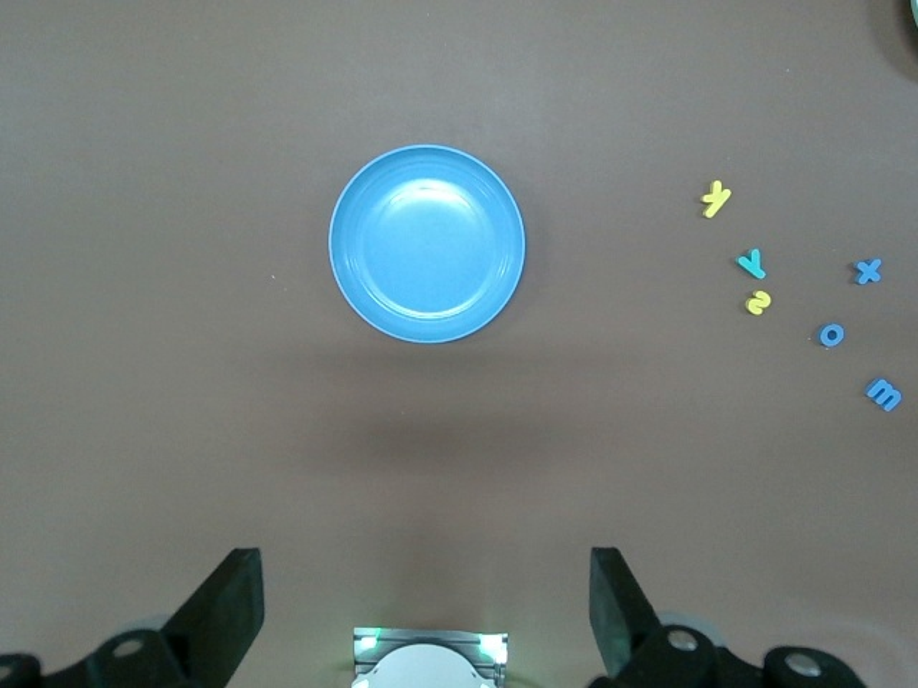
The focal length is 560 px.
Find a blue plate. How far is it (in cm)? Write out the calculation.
Location: (425, 235)
Edge pixels: (427, 145), (427, 343)
Size in pixels = 343 − 145 = 198 px
Real size ≈ 19.8 cm
Distance from the camera = focal length × real size ÷ size in pixels = 560 × 19.8 ÷ 198 = 56.0 cm
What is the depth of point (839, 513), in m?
0.660
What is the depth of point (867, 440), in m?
0.636
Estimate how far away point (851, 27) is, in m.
0.532
